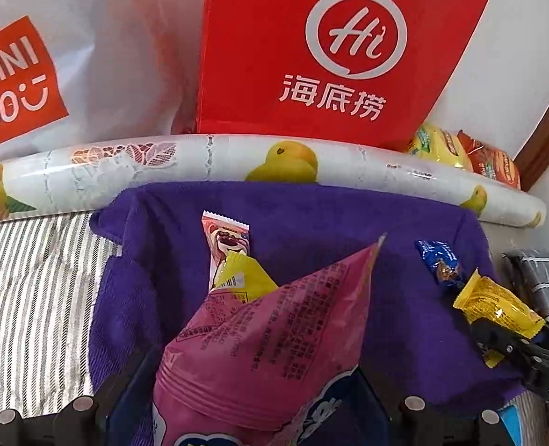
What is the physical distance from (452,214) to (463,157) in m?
0.17

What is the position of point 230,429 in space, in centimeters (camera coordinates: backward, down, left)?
(-6.8, 6.0, 1.2)

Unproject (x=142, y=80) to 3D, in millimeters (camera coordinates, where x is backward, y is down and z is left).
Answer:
(-186, -114, 96)

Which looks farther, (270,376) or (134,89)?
(134,89)

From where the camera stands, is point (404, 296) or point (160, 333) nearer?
point (160, 333)

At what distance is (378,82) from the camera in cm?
22.0

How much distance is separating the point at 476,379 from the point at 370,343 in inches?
4.98

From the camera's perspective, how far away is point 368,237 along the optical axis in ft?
0.82

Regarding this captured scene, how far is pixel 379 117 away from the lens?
0.25 meters

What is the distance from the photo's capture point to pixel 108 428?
5.3 centimetres

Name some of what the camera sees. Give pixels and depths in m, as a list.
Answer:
- yellow packet (241,279): 0.124 m

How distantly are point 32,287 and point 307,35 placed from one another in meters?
0.28

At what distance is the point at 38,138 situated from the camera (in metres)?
0.15

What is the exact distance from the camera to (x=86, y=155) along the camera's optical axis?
0.17 metres

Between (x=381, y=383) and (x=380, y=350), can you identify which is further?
(x=380, y=350)

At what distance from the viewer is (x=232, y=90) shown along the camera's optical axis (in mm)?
216

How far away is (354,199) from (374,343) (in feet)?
0.39

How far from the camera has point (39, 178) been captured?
15.7cm
